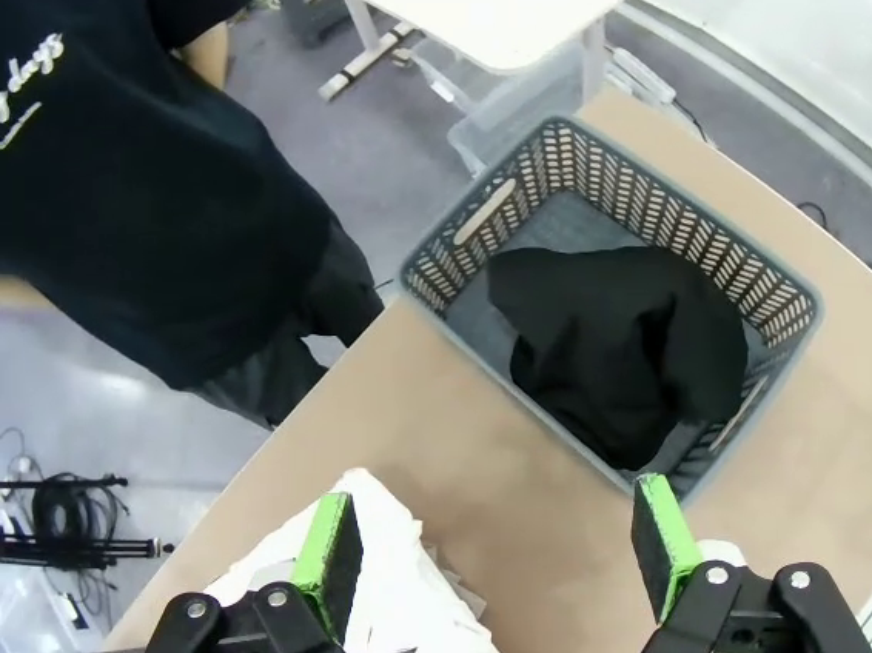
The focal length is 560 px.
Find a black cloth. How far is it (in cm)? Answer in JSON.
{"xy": [632, 345], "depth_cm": 36.5}
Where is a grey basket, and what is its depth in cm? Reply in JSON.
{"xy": [570, 193], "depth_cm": 59.0}
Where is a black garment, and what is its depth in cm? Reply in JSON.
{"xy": [262, 388], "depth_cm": 77.2}
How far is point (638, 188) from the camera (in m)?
0.484
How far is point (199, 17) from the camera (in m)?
0.454
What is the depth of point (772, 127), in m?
1.527
